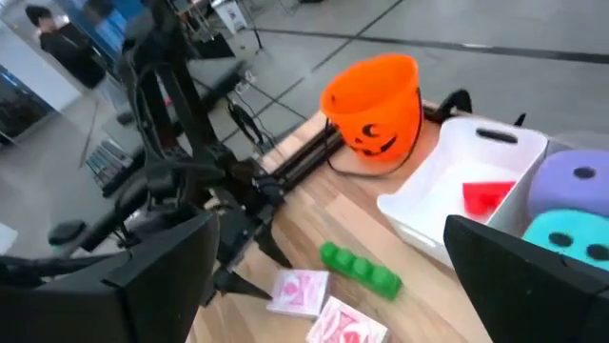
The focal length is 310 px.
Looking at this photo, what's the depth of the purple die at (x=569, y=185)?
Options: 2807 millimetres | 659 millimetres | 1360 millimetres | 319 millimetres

319 millimetres

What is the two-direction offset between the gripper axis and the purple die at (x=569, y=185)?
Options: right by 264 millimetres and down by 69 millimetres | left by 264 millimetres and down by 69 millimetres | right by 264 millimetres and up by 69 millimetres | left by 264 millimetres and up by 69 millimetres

right by 264 millimetres and down by 69 millimetres

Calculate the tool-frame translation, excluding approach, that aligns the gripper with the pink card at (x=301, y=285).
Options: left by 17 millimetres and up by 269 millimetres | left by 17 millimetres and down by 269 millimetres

left by 17 millimetres and down by 269 millimetres

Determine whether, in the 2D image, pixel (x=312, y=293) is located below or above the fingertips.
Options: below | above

below

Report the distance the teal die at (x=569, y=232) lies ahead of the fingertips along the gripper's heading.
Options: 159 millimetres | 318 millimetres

159 millimetres

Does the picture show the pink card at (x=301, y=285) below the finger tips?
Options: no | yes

yes

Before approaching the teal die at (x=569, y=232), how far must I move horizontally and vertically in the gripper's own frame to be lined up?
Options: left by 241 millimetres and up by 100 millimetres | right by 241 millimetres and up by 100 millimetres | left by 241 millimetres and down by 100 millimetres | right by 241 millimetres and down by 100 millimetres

right by 241 millimetres and down by 100 millimetres

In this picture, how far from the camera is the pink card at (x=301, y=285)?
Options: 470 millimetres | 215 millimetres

470 millimetres

